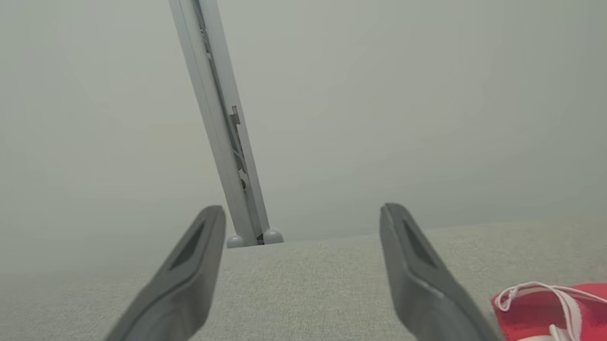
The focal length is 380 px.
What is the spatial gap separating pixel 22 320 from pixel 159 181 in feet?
1.268

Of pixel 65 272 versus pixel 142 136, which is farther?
pixel 142 136

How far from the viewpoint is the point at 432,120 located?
67.0cm

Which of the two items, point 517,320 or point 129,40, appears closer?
point 517,320

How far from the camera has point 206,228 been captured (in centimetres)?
9.6

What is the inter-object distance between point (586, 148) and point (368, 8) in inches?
17.49

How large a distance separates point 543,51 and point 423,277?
67.4cm

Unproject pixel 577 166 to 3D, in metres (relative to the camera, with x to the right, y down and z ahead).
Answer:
(0.480, -0.006, 0.674)

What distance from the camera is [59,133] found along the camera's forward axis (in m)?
0.743

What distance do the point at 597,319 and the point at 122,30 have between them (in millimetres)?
736

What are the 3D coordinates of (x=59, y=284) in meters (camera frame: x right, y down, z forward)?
(-0.303, 0.142, 0.474)

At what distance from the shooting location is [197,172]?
2.460 ft

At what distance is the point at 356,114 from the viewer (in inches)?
26.77

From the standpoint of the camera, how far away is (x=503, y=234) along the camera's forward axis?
1.352ft

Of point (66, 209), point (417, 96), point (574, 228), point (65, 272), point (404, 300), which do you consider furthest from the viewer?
point (66, 209)

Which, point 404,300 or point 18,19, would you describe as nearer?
point 404,300

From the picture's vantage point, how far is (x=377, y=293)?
13.86 inches

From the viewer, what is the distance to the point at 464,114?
660 millimetres

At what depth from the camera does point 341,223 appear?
0.770 meters

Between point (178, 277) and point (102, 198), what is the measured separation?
81.4 centimetres

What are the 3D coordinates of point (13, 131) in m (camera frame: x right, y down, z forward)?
(-0.587, -0.079, 0.751)

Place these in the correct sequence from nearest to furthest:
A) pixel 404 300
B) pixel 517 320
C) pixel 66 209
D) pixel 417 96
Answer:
1. pixel 404 300
2. pixel 517 320
3. pixel 417 96
4. pixel 66 209

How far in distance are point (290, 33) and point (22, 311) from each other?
1.748 ft
